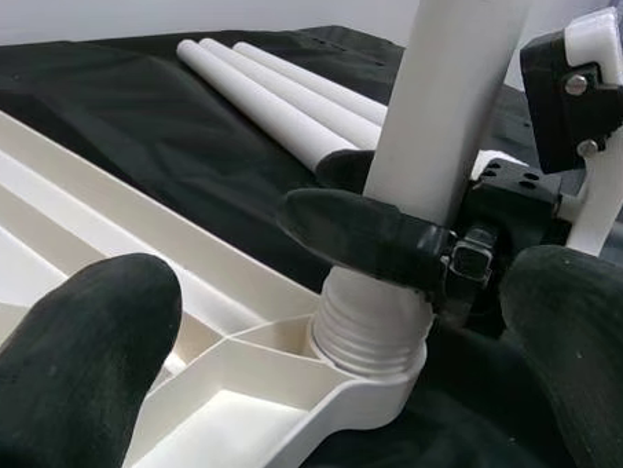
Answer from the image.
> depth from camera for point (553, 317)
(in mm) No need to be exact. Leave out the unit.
86
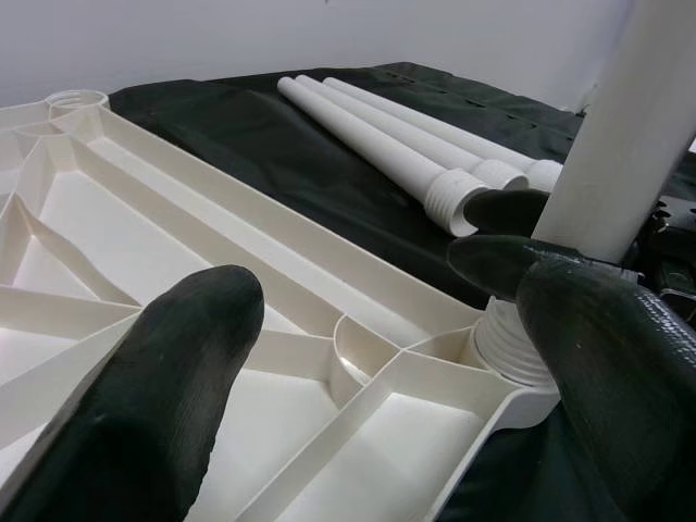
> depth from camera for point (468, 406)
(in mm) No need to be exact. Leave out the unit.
209
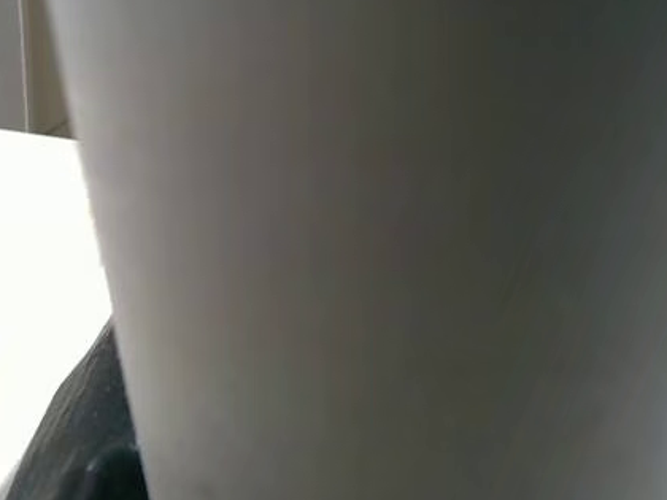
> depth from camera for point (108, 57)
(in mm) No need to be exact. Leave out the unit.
51
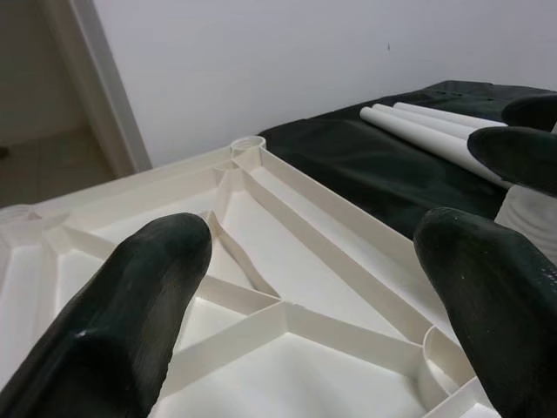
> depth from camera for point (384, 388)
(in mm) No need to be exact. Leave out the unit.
203
